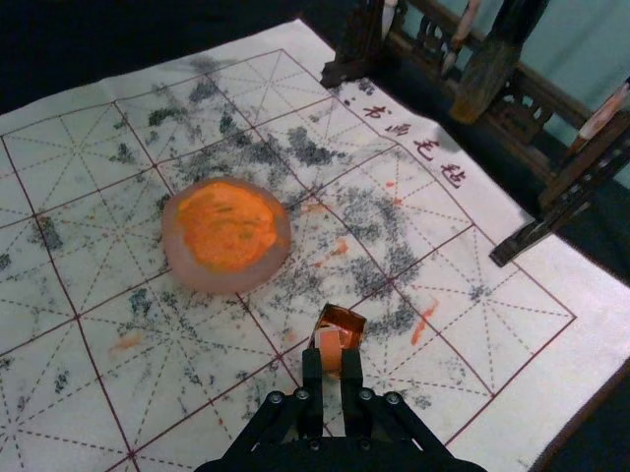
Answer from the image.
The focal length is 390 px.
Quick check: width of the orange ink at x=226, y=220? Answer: 7.0 cm.
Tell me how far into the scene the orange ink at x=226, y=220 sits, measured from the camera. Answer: 29.4 cm.
